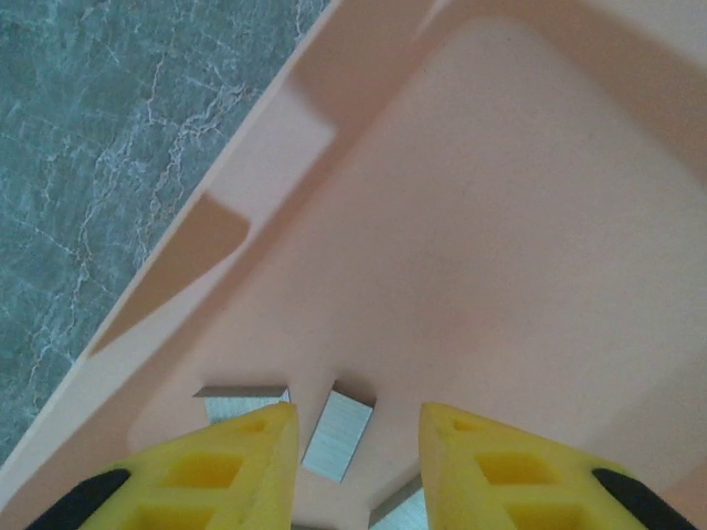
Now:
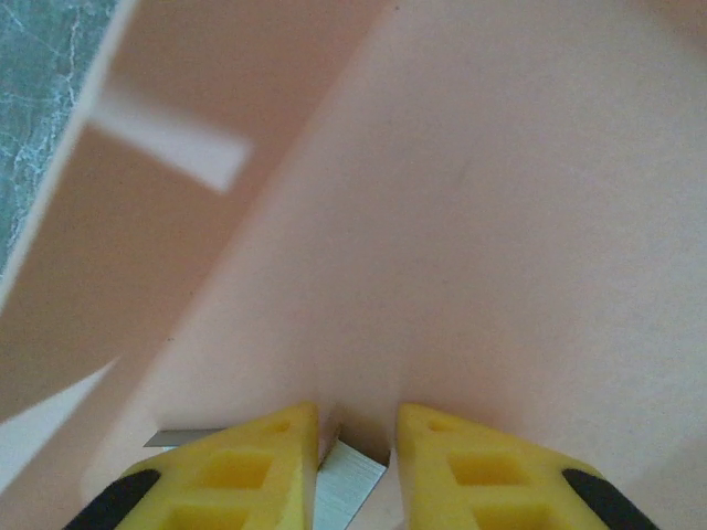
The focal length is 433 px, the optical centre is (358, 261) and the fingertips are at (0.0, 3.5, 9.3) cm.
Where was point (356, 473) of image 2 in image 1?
[353, 416]
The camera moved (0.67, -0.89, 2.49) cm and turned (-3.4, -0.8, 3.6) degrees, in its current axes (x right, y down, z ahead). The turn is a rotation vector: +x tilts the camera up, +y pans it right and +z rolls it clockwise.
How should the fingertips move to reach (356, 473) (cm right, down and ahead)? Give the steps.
Match in image 1: (353, 416)
Lens distortion: small
Without the rotation = (353, 416) rotated by (3.4, 0.8, -3.6) degrees = (368, 387)
Shift in y = 387 - 473 = -86 px
Pixels from centre = 387 - 261 = 126 px
Depth = (focal length * move down - pixels from centre * move ahead) / shift = (433 * (-0.89) - 126 * 2.49) / (-86) = (-385.37 - 313.74) / (-86) = -699.11 / (-86) = 8.1 cm
Right of the camera = (x - centre x) * depth / focal length = (356 - 358) * 8.1 / 433 = 0.0 cm
Down from the camera = (y - centre y) * depth / focal length = (473 - 261) * 8.1 / 433 = 4.0 cm
Offset = (right, down, depth) - fingertips = (0.0, 4.0, 8.1) - (0.0, 3.5, 9.3) = (0.0, 0.5, -1.2) cm
If I closed now, would that point be between the fingertips? yes
